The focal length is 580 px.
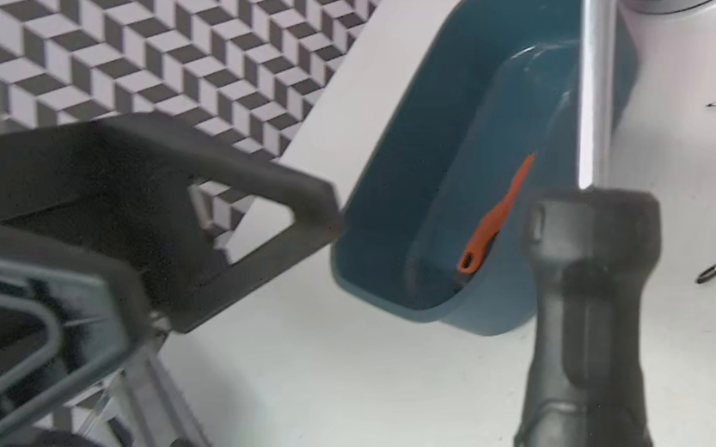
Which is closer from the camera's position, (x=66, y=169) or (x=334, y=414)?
(x=66, y=169)

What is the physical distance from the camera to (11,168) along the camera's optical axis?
0.615ft

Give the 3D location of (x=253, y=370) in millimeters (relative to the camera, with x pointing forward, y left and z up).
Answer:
(518, 74, -110)

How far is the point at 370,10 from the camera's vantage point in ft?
2.364

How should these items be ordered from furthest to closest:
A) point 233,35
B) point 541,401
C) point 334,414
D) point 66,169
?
point 233,35
point 334,414
point 66,169
point 541,401

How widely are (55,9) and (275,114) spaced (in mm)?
203

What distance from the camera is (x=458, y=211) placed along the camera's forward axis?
410 millimetres

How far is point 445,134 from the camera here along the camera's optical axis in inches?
17.23

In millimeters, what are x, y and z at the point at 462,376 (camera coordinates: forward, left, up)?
(349, -64, -86)

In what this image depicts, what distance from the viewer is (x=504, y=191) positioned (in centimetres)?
38.2

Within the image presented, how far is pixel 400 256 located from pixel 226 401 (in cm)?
20.1

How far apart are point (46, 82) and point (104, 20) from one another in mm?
69

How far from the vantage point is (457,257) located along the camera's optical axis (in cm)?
38.9

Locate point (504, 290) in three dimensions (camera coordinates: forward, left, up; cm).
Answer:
(30.7, -8.0, -3.5)

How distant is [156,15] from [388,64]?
8.75 inches

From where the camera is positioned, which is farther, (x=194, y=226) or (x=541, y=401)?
(x=194, y=226)

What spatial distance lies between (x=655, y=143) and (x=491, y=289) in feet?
0.420

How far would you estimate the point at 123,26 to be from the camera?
0.621 meters

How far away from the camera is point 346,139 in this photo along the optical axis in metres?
0.580

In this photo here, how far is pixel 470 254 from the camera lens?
1.168ft

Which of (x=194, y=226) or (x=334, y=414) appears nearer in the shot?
(x=194, y=226)

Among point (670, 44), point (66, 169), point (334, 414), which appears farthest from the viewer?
point (334, 414)

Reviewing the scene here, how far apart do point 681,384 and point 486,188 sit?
19.2 centimetres
